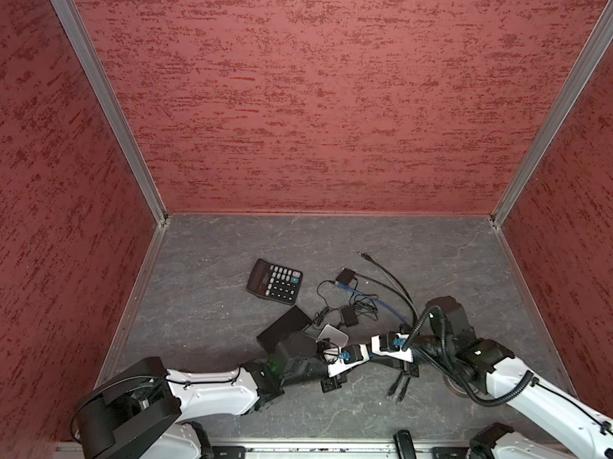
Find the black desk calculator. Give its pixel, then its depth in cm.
(268, 280), 103.6 cm
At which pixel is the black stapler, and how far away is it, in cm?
(405, 449), 74.5 cm
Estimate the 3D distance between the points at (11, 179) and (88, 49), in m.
0.386
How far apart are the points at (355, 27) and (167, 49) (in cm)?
45.3
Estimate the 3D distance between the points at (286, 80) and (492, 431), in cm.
91.4
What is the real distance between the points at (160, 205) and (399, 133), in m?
0.827
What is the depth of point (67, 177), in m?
0.805
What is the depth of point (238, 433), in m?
0.800
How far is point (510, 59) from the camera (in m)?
0.871
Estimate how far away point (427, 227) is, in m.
1.219
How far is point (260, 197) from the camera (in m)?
1.222
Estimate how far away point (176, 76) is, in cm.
90.0
